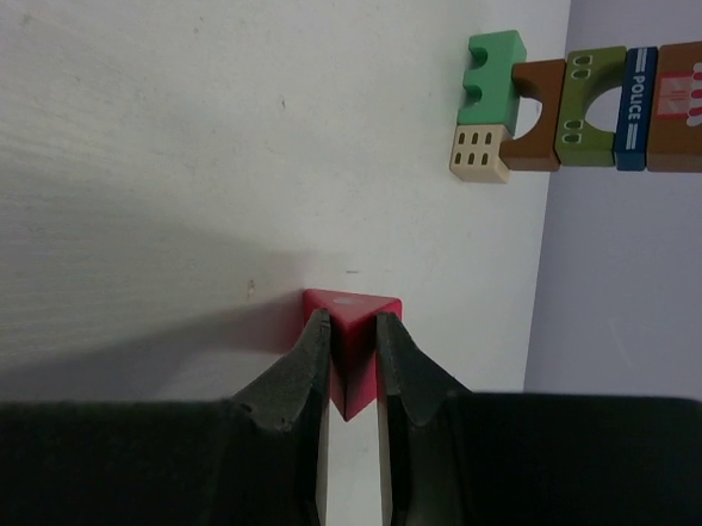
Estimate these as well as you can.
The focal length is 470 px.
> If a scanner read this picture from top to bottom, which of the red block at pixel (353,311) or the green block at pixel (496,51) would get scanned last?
the red block
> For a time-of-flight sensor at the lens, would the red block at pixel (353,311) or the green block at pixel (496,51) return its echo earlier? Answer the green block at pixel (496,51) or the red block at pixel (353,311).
the red block
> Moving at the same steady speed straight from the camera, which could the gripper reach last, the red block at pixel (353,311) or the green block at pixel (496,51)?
the green block
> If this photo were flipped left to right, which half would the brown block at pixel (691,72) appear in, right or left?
left
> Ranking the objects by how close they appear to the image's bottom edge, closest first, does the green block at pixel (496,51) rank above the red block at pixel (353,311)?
no
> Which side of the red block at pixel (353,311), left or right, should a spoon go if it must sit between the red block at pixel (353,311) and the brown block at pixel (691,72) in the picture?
right
